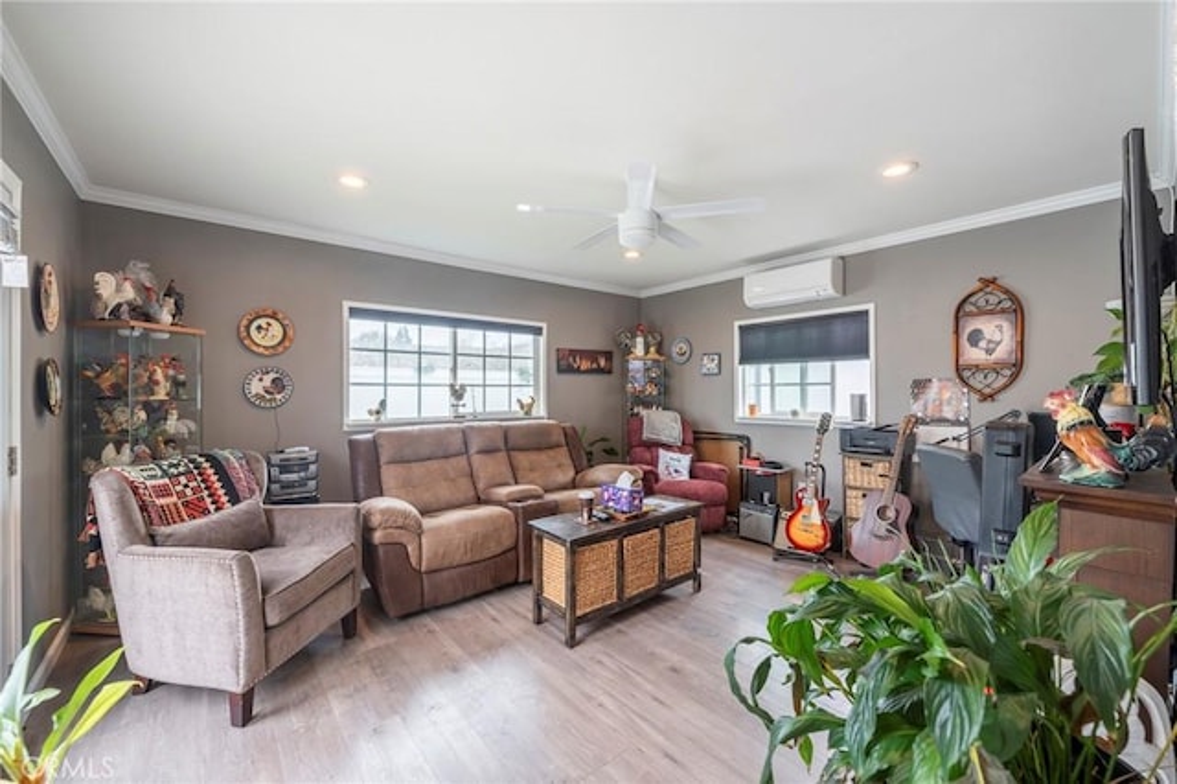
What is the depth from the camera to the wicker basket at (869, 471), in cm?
363.6
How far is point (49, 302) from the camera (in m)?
2.21
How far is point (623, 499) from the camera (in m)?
2.89
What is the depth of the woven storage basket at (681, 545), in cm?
304.1
